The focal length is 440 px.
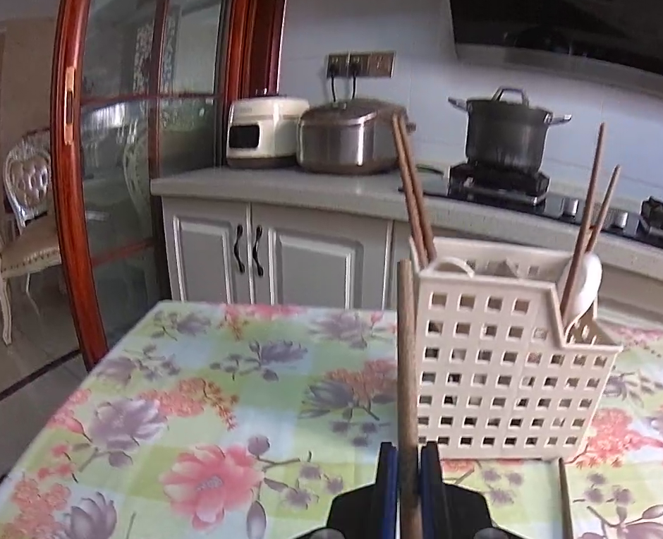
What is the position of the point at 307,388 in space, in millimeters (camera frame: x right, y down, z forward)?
(-24, 107, 388)

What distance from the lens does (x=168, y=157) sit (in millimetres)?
1469

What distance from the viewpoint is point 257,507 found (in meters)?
0.255

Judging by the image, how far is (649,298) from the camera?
612mm

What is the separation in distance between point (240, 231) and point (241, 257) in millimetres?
68

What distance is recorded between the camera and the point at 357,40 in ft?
4.586

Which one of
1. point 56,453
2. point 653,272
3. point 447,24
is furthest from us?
point 447,24

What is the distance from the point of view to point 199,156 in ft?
5.253

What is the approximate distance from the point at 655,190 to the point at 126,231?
166.5cm

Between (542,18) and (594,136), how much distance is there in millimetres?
384

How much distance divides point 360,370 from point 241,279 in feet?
2.580

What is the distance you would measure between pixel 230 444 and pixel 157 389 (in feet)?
0.382

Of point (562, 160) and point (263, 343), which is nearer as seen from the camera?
point (263, 343)

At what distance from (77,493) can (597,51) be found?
4.334ft

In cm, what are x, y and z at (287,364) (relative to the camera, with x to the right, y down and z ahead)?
(-4.5, 9.4, 43.0)

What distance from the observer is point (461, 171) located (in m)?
0.964

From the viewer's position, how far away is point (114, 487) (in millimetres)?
265

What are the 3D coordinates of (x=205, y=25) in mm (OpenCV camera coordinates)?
(-506, -931, 1418)

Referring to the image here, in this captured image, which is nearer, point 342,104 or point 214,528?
point 214,528

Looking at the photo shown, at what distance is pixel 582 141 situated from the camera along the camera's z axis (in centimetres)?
109.0

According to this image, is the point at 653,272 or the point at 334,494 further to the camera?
the point at 653,272

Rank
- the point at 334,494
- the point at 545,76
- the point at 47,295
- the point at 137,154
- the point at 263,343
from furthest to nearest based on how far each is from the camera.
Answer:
1. the point at 47,295
2. the point at 137,154
3. the point at 545,76
4. the point at 263,343
5. the point at 334,494

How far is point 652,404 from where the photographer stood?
13.57 inches
